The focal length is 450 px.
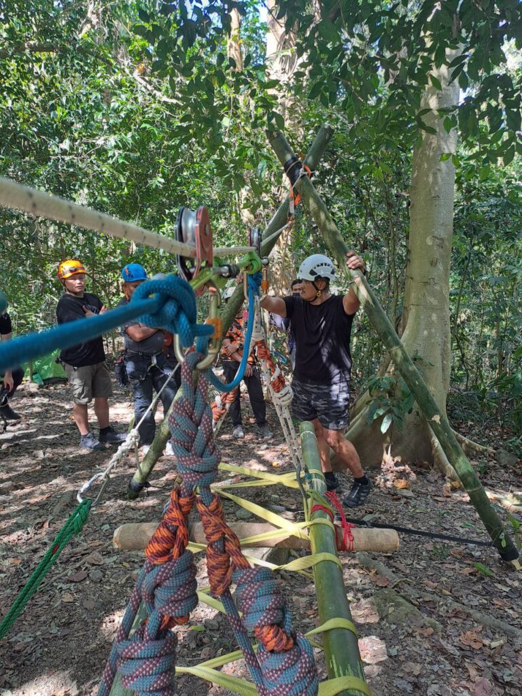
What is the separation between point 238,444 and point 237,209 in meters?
3.19

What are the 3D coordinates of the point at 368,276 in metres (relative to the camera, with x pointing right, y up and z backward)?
(1.57, 1.04, -6.51)

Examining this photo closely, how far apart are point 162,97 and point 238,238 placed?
82.9 inches

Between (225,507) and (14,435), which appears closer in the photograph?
(225,507)

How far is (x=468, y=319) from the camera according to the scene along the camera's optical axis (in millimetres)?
6020

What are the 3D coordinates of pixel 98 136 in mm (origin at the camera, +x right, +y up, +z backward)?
(-2148, 2805, -5910)

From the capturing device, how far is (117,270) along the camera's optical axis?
8648mm

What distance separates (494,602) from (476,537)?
2.19 feet

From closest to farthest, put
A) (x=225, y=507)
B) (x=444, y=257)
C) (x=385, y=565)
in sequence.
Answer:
(x=385, y=565), (x=225, y=507), (x=444, y=257)

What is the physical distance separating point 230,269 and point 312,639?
1.29 metres

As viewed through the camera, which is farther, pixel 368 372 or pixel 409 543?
pixel 368 372

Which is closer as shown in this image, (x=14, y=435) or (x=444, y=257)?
(x=444, y=257)

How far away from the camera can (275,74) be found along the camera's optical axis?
522 cm

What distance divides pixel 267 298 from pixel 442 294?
5.95 ft

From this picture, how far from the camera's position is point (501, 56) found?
7.41 feet

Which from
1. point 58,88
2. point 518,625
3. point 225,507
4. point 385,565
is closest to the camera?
point 518,625

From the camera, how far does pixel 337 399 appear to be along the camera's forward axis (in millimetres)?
3240

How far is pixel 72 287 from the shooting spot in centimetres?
392

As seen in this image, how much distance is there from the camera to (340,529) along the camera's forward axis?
1.86 metres

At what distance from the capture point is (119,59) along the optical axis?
7293mm

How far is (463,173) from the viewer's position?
4641 mm

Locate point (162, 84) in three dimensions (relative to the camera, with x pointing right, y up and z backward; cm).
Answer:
(-134, 359, -608)

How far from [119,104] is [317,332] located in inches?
177
